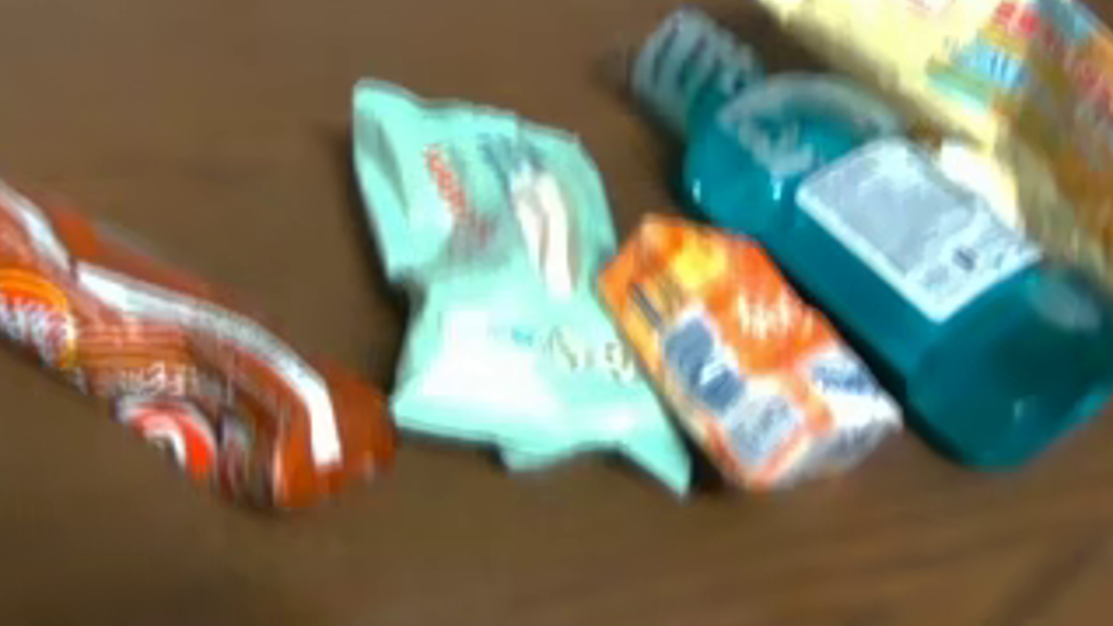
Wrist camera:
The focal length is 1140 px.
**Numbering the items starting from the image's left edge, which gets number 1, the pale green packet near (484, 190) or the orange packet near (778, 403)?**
the pale green packet

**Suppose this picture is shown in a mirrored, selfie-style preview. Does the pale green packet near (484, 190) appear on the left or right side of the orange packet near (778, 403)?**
right

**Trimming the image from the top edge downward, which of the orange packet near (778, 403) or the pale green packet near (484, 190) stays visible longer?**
the orange packet

